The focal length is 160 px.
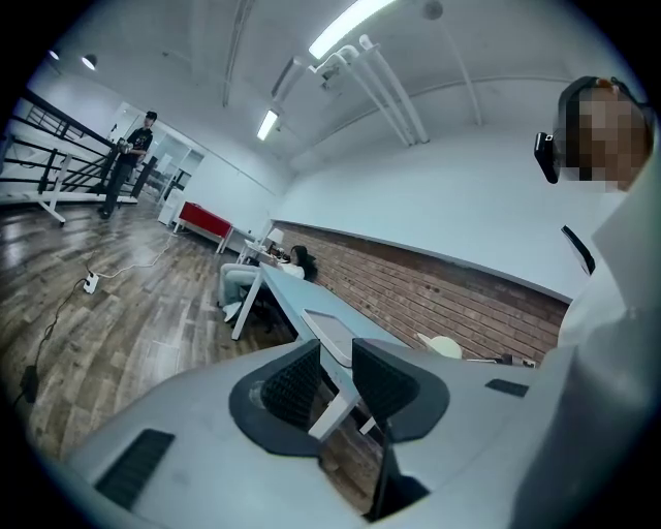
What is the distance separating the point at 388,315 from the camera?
118.4cm

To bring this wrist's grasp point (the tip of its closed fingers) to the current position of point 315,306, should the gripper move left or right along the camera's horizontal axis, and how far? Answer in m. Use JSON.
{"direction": "left", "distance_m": 0.107}

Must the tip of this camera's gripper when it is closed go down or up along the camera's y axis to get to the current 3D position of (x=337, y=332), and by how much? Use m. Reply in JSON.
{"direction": "down", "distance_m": 0.224}

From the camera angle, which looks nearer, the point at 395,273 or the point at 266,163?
the point at 395,273

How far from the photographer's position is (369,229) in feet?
4.952

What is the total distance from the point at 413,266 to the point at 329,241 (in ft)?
3.912

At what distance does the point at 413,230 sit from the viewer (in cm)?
117.2

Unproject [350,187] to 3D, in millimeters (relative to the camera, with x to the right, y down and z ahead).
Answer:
(251, -1078, 2049)

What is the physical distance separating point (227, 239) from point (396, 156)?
12.499ft

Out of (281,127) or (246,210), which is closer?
(281,127)

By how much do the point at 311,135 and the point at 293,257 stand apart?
268.1cm

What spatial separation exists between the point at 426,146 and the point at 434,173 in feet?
1.752

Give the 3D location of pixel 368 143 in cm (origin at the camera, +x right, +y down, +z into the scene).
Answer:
(61.2, -209.8, 226.6)

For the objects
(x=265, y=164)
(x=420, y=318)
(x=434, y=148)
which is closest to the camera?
(x=420, y=318)

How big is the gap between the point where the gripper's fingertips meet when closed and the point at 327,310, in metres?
0.847

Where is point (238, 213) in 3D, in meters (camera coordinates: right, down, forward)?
(-2.522, -1.361, 3.682)

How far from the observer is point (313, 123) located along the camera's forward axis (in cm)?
232.2

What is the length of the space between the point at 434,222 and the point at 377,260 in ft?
2.013

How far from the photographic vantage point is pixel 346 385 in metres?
0.382

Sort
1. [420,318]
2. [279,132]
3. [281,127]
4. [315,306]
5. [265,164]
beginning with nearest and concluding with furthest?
[315,306] → [420,318] → [281,127] → [279,132] → [265,164]

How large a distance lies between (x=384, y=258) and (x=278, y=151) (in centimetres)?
429.5

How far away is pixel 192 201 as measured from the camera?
2.963 m

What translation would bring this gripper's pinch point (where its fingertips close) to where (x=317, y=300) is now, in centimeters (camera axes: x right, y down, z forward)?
(-11.0, 19.0, 92.8)

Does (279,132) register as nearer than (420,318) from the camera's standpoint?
No

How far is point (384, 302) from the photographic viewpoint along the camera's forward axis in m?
1.257

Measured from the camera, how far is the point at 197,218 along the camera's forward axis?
2.740m

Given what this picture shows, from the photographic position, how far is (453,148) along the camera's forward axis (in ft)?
3.678
